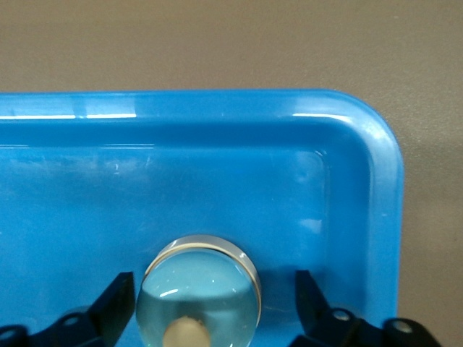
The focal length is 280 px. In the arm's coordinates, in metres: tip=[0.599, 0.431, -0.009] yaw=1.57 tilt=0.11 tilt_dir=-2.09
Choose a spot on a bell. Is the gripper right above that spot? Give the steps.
Bell: pixel (200, 293)
Going straight down, the gripper lands at: (214, 276)
Offset right in the image ≈ 0.001 m
Offset up in the image ≈ 0.011 m (measured parallel to the ground, though from here the point appears below the landing spot)
Image right, in the arm's axes = (cos(yaw), sin(yaw)) = (cos(1.57), sin(1.57)) = (0.001, 1.000)
Image up, in the arm's axes = (-sin(yaw), cos(yaw)) = (-1.000, 0.001)
Move = offset right × image right + offset up × image up = 0.001 × (0.001, 1.000) + 0.011 × (-1.000, 0.001) = (-0.011, 0.001) m
New position = tip + move = (0.599, 0.431) + (-0.011, 0.001) = (0.588, 0.432) m
Distance to move = √((-0.011)² + 0.001²) = 0.011 m
Lined up (within 0.02 m)? 0.011 < 0.02, so yes
